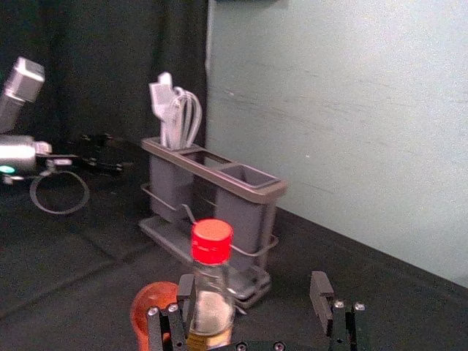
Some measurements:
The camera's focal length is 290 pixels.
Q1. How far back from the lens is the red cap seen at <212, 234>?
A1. Roughly 20.3 centimetres from the viewpoint.

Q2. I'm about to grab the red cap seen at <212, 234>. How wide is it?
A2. About 2.8 centimetres across.

